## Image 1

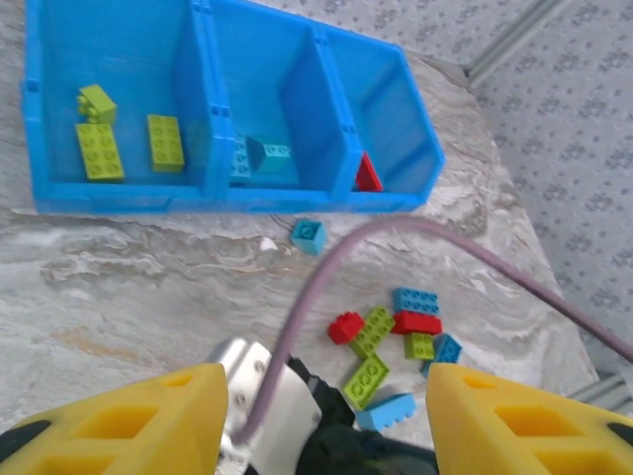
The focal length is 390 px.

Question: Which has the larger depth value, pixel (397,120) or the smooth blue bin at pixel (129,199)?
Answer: I think pixel (397,120).

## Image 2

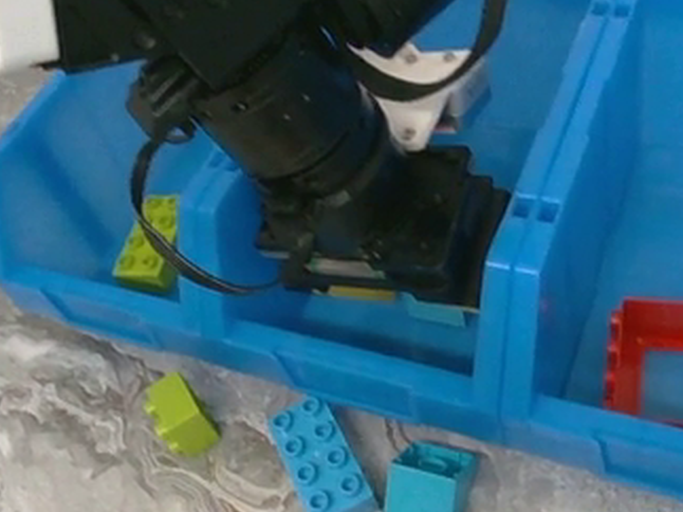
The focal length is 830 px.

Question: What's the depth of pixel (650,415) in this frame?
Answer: About 38.0 centimetres from the camera.

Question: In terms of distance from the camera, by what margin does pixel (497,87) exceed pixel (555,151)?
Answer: Approximately 14.4 centimetres.

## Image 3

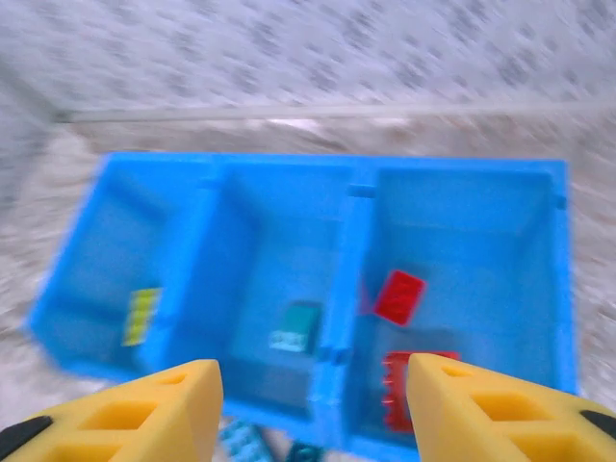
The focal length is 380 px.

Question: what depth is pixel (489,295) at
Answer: I'd say 35.8 centimetres.

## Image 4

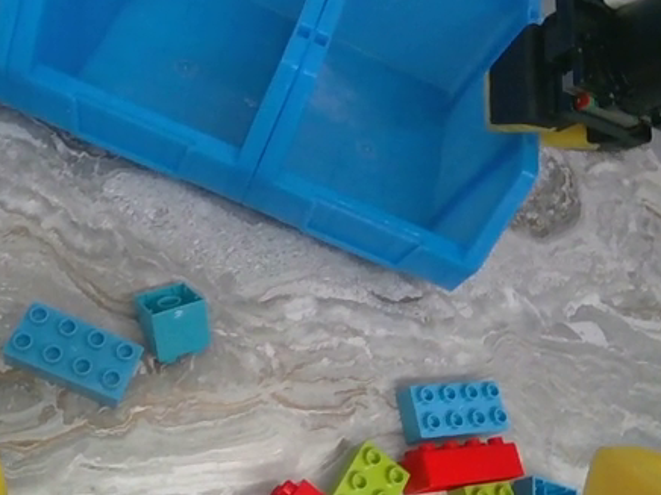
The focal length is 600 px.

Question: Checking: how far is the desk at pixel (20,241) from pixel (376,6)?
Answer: Straight line: 33.2 centimetres.

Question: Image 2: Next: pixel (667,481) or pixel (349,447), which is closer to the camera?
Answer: It's pixel (667,481).

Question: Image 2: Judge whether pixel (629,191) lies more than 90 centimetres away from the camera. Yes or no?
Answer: No.

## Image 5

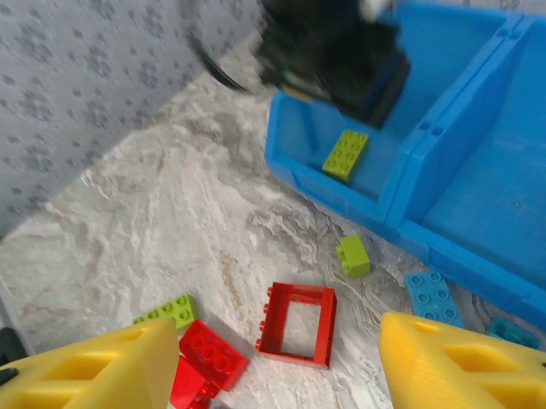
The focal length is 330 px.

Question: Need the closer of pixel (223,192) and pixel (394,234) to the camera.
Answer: I'd say pixel (394,234).

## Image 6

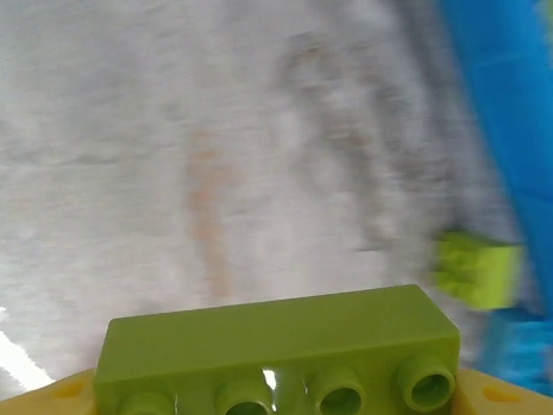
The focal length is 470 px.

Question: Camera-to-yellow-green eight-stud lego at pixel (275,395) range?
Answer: Roughly 7.8 centimetres.

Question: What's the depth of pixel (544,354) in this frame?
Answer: About 26.2 centimetres.

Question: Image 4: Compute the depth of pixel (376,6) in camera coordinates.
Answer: Estimated at 49.2 centimetres.

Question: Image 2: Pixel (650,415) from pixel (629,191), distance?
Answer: Approximately 14.3 centimetres.

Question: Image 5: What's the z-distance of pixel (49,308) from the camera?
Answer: Close to 40.1 centimetres.

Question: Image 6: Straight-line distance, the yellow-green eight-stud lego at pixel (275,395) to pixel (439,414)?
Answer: Around 3.1 centimetres.

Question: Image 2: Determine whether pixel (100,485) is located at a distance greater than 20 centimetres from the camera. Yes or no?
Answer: Yes.

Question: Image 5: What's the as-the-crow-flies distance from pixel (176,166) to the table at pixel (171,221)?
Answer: The distance is about 9.7 centimetres.

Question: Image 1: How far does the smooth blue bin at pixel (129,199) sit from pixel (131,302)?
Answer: I get 9.9 centimetres.

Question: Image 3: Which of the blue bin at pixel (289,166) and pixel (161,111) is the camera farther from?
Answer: It's pixel (161,111).

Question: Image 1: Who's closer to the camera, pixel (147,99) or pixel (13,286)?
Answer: Closer: pixel (13,286)

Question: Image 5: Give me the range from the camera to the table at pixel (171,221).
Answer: It's about 42.7 centimetres away.

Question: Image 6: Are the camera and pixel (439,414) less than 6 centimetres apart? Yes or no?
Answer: No.

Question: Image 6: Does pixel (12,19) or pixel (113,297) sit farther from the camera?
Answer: I'd go with pixel (113,297).

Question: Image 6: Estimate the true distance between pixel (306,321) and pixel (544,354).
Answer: About 23.9 centimetres apart.

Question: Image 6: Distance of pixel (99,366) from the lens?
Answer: The camera is 7.5 centimetres from pixel (99,366).

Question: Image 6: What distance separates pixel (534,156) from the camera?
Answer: The depth is 19.3 centimetres.

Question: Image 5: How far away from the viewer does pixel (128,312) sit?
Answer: Approximately 37.0 centimetres.

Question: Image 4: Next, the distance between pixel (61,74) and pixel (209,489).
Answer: It's about 24.8 centimetres.

